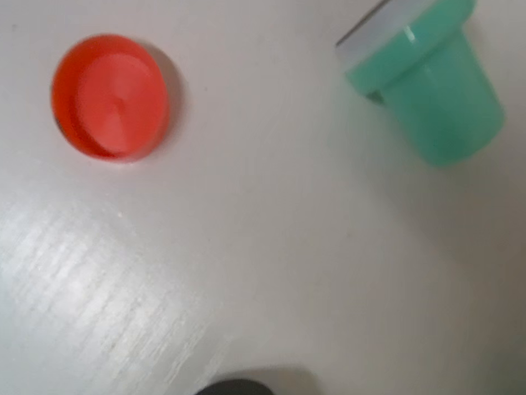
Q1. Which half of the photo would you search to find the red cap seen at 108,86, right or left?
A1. left

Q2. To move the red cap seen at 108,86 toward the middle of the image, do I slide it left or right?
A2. right

